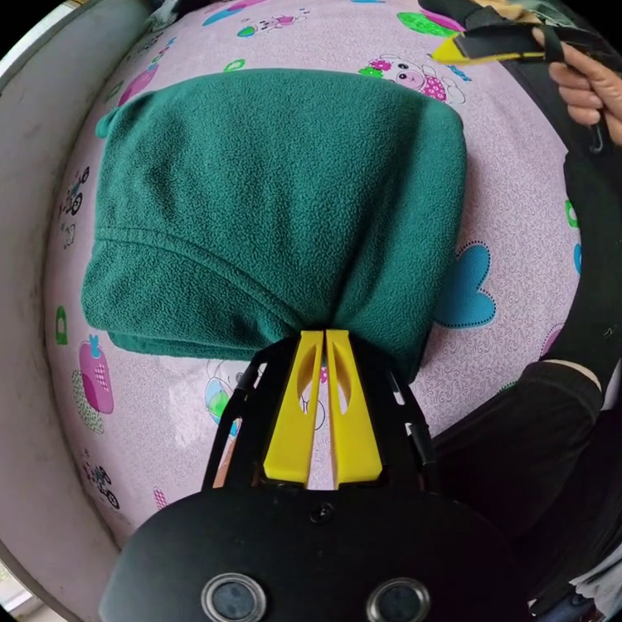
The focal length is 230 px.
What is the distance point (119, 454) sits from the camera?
0.33m

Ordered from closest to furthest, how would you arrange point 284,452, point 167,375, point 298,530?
1. point 298,530
2. point 284,452
3. point 167,375

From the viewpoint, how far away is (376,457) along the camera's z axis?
6.2cm

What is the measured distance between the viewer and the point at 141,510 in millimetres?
331

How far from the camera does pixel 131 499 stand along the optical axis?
0.34 m

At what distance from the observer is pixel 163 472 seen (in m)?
0.29

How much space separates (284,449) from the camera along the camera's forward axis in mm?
64

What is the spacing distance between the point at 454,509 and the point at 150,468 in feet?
1.59

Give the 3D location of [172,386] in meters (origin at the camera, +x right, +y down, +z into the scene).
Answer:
(-0.187, 0.096, 0.271)

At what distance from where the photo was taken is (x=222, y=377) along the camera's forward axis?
0.24 m

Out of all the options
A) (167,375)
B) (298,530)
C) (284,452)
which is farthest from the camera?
(167,375)

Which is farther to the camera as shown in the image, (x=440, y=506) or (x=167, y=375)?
(x=167, y=375)

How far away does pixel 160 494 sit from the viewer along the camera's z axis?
0.30m

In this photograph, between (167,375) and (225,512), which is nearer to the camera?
(225,512)

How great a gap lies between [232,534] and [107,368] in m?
0.44

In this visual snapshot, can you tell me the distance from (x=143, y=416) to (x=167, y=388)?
0.10m

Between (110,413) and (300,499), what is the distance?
1.617 feet

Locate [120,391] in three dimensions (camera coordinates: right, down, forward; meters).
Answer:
(-0.327, 0.126, 0.304)

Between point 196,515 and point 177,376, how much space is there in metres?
0.27

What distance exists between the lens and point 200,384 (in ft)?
0.85

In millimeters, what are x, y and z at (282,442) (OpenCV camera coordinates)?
(-9, 41, 66)
